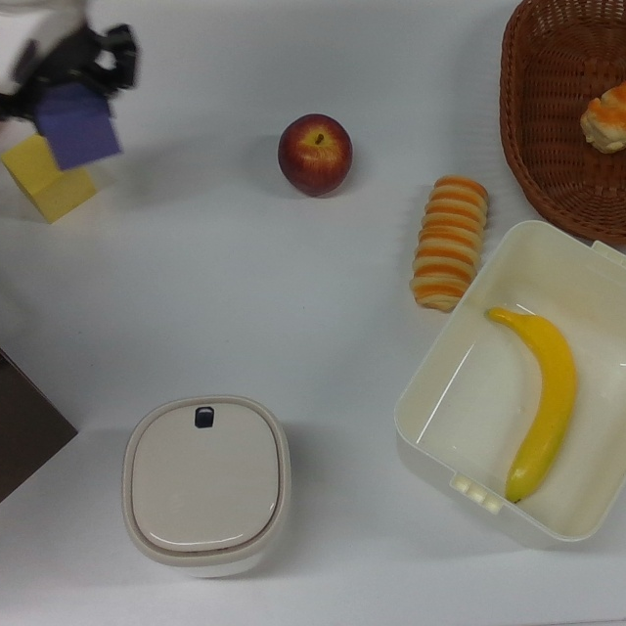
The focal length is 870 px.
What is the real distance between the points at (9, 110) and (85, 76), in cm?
7.6
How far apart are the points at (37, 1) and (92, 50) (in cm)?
12.4
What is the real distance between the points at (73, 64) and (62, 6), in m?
0.079
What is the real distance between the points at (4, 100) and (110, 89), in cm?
8.9
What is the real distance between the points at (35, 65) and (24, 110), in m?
0.098
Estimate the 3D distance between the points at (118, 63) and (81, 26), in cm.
9.0
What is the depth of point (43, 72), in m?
0.680
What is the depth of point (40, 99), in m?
0.742
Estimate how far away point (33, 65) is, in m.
0.669
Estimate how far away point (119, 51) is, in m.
0.745
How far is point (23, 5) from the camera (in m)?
0.594
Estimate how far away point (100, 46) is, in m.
0.723
